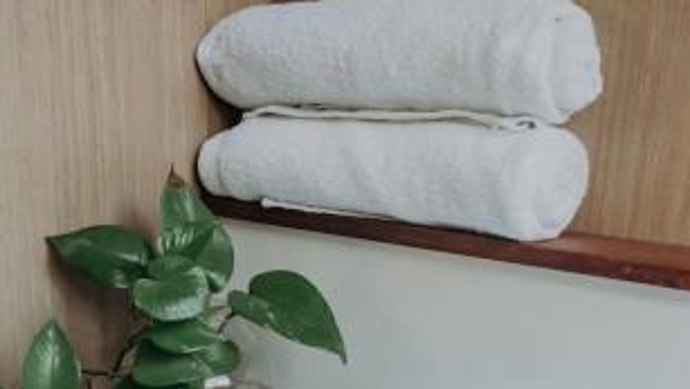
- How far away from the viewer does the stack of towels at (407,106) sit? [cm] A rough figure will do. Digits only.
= 87
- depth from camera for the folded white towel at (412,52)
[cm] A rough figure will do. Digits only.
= 83
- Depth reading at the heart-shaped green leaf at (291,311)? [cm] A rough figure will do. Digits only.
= 85
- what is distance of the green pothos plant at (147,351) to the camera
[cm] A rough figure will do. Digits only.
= 82
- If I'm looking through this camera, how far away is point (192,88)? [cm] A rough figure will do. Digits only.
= 99
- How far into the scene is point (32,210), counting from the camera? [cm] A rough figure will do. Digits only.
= 87
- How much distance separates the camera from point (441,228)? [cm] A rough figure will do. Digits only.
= 87
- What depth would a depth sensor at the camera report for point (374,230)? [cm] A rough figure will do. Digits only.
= 90
